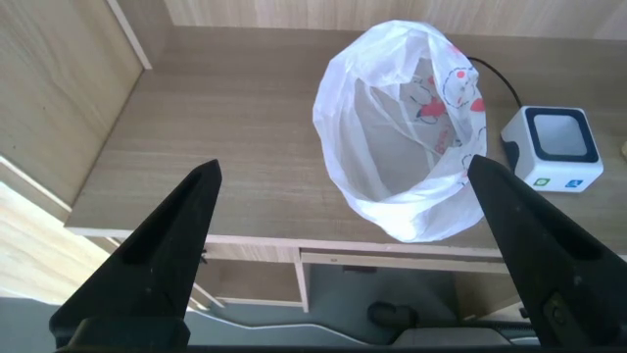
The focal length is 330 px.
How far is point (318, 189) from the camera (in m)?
0.472
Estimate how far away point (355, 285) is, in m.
1.087
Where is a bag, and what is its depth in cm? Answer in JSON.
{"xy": [399, 112], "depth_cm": 55.0}
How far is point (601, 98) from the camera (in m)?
0.573
